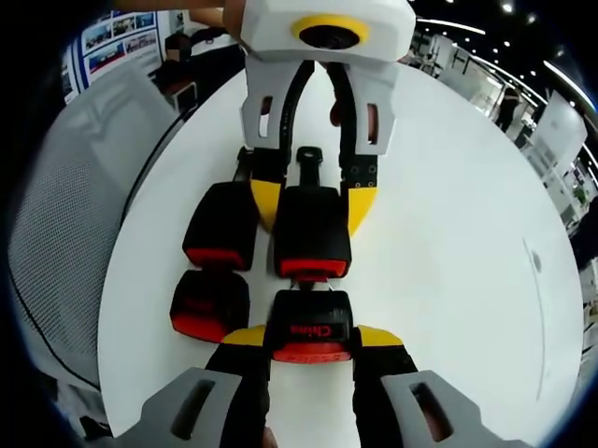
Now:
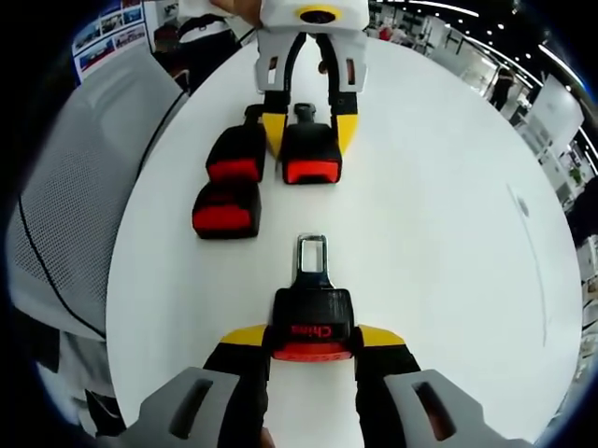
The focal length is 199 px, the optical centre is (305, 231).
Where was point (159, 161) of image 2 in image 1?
[141, 210]
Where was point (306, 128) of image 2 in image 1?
[309, 196]
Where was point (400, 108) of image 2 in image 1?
[421, 153]
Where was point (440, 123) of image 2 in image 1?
[462, 171]
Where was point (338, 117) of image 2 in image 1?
[350, 190]
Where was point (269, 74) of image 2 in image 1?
[261, 121]
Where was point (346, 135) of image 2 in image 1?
[358, 215]
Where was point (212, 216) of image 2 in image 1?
[191, 322]
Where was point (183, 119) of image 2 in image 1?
[172, 155]
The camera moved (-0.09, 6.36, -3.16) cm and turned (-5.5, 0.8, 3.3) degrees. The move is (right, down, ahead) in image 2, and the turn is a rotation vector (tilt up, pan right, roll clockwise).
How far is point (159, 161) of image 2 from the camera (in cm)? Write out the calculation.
Match in image 1: (141, 210)
Lens distortion: too large to triangulate
Depth by eye ≈ 19.9 cm
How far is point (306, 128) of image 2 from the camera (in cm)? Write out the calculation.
Match in image 1: (309, 196)
Lens distortion: too large to triangulate
Depth by eye ≈ 18.2 cm
